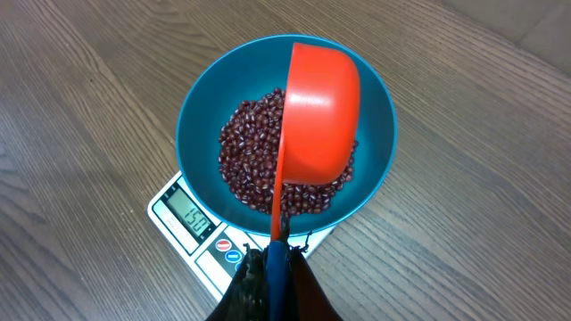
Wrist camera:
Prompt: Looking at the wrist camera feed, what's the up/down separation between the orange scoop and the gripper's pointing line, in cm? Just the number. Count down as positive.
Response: -3.4

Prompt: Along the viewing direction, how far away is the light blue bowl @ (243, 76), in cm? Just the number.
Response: 26.9

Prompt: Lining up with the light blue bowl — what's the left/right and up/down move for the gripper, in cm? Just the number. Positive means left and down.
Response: (3.9, -3.0)

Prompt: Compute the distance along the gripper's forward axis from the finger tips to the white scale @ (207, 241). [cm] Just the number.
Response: 14.9

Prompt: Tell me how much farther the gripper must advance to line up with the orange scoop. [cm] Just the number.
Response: 5.0

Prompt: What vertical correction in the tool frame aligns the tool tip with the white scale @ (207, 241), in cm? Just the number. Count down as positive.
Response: 11.7

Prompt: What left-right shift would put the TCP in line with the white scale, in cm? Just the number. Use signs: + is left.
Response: 7.4

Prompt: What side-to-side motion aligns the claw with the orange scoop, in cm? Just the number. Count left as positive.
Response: -1.6

